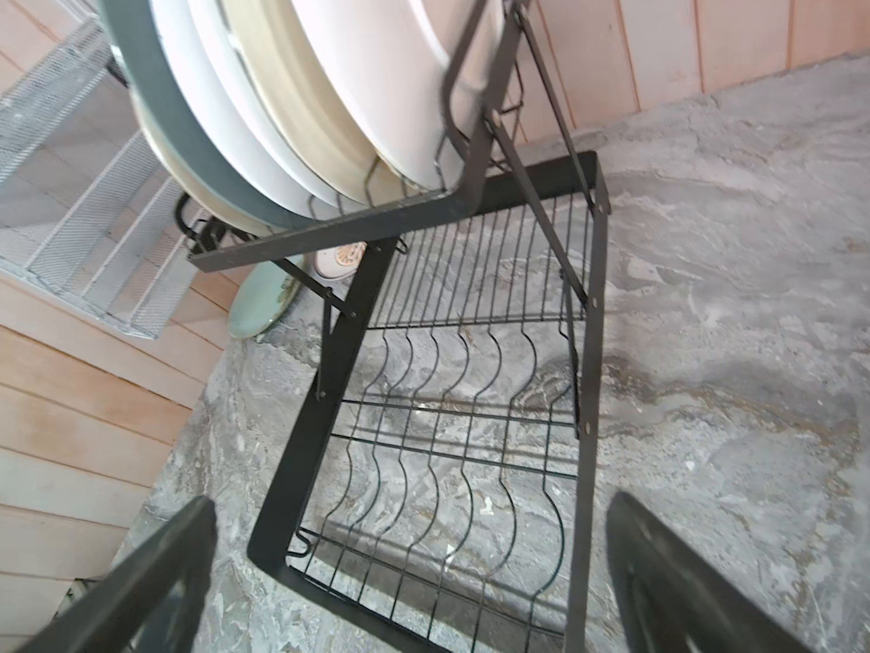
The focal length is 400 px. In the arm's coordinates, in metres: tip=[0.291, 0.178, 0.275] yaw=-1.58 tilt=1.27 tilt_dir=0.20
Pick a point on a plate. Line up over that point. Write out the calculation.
Plate: at (140, 52)
Going straight down, the gripper lands at: (631, 615)
Offset right in the image ≈ -0.093 m
Offset up in the image ≈ 0.192 m
Image right, in the arm's axes = (cos(yaw), sin(yaw)) = (cos(-1.58), sin(-1.58)) = (-0.009, -1.000)
Image up, in the arm's axes = (-sin(yaw), cos(yaw)) = (1.000, -0.009)
Move = offset right · image right + offset up · image up = -0.093 · (-0.009, -1.000) + 0.192 · (1.000, -0.009) = (0.193, 0.091) m
New position = tip + move = (0.291, 0.178) + (0.193, 0.091) = (0.484, 0.269) m
Length of the move = √(0.193² + 0.091²) = 0.213 m
Lined up to begin with (within 0.02 m)? 0.213 ≥ 0.02, so no
